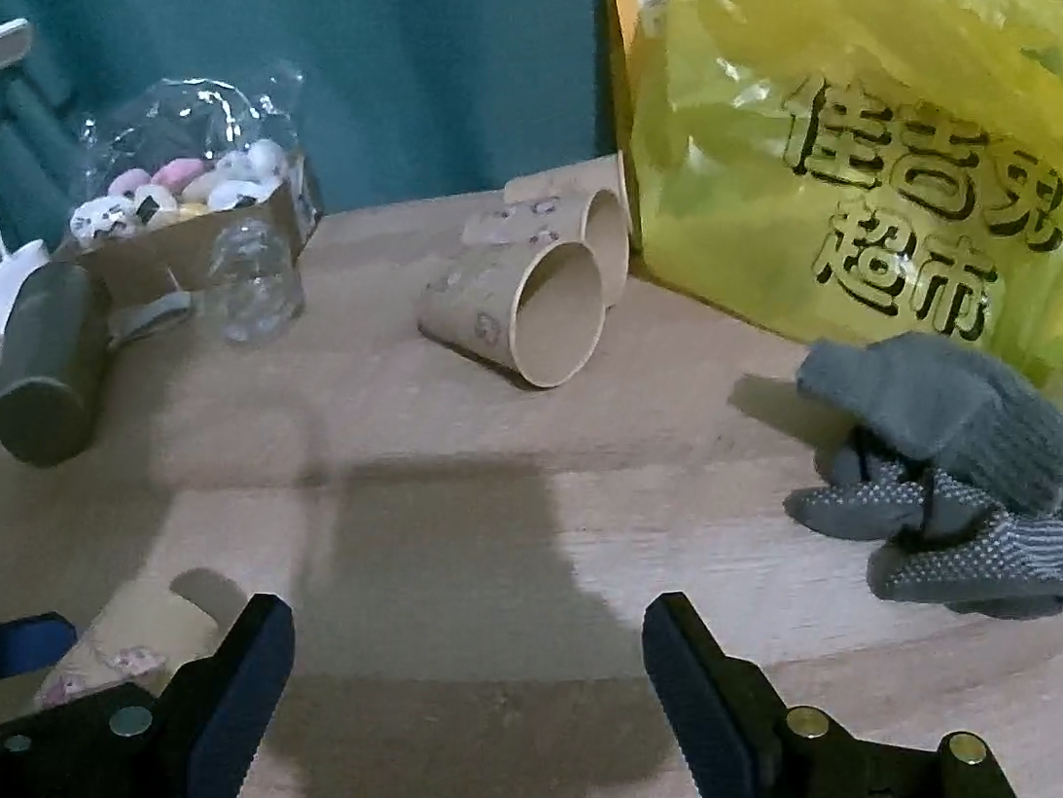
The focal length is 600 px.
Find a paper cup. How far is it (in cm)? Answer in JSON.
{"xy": [554, 329], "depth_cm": 29.4}
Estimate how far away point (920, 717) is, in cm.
14.1
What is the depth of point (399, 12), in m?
0.403
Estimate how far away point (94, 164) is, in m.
0.432
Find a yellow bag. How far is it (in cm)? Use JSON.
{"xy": [868, 153], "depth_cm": 22.8}
